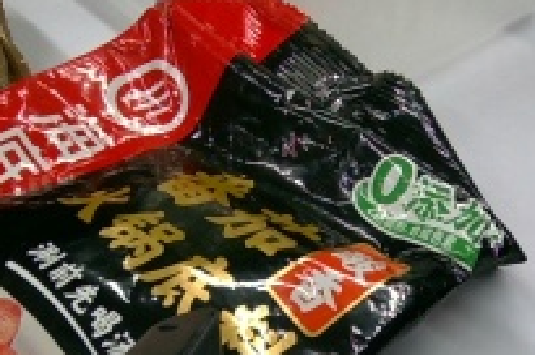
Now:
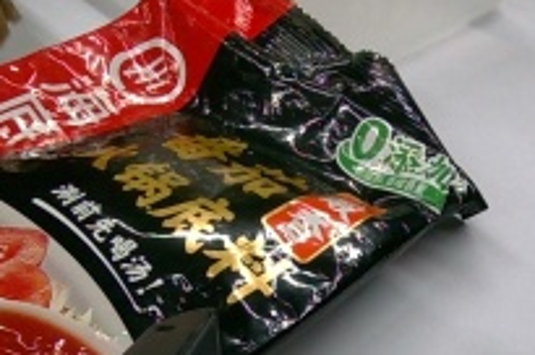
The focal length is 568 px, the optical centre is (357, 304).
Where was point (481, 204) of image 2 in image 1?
[519, 256]
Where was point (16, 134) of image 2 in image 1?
[0, 175]
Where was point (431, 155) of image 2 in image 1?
[462, 200]
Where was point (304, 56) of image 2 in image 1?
[318, 78]
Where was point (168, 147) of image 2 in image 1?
[164, 190]
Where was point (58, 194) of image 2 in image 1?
[35, 255]
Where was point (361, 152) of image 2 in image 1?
[381, 195]
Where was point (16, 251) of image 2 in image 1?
out of view
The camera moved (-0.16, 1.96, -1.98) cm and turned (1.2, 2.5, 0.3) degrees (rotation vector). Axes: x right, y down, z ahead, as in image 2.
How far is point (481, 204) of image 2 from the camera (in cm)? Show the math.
Same point in image 1: (519, 256)
Lens distortion: small
Corrected for the turn = (519, 256) rotated by (-1.2, -2.5, -0.3) degrees = (492, 268)
Parallax in y = 268 - 204 = 64 px
Pixels from centre = 268 - 304 = -36 px
Depth = (focal length * move down - pixels from centre * move ahead) / parallax = (568 * 1.96 - (-36) * (-1.98)) / 64 = (1113.28 - 71.28) / 64 = 1042 / 64 = 16.3 cm
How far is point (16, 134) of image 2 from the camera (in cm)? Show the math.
Same point in image 1: (0, 175)
Lens distortion: small
Corrected for the turn = (0, 175) rotated by (-1.2, -2.5, -0.3) degrees = (-34, 186)
Parallax in y = 186 - 134 = 52 px
Pixels from centre = 186 - 304 = -118 px
Depth = (focal length * move down - pixels from centre * move ahead) / parallax = (568 * 1.96 - (-118) * (-1.98)) / 52 = (1113.28 - 233.64) / 52 = 879.64 / 52 = 16.9 cm
